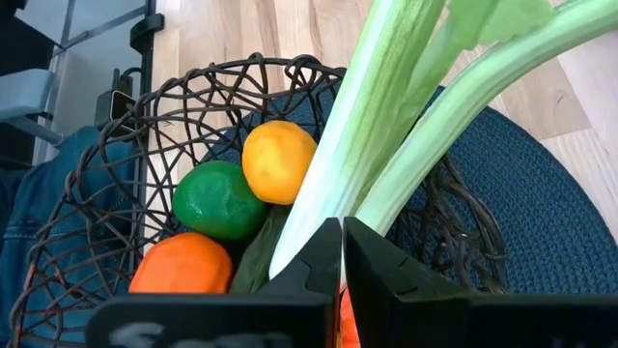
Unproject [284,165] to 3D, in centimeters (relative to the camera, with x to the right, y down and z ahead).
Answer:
(-1.6, -0.7, 19.8)

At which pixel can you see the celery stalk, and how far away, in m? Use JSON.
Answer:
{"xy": [387, 126], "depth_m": 0.142}

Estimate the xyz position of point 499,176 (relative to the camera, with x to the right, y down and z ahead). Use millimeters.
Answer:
(140, 0, 228)

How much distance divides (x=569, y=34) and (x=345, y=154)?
95 millimetres

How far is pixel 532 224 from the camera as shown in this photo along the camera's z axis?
21.3 centimetres

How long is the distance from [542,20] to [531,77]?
15.9 centimetres

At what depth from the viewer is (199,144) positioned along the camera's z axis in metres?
0.340

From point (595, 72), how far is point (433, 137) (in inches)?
7.70

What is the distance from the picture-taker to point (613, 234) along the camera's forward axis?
7.86 inches

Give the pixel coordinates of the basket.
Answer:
[115, 145]

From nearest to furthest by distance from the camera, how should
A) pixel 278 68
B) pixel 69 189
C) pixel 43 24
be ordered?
pixel 69 189, pixel 278 68, pixel 43 24

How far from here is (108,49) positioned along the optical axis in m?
1.800

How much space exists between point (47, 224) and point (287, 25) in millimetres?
289

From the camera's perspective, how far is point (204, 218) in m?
0.234

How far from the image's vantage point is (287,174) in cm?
19.7

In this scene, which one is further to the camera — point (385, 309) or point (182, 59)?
point (182, 59)

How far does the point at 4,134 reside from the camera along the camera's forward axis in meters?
1.495

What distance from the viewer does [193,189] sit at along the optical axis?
238 mm

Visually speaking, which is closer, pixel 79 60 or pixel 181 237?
pixel 181 237
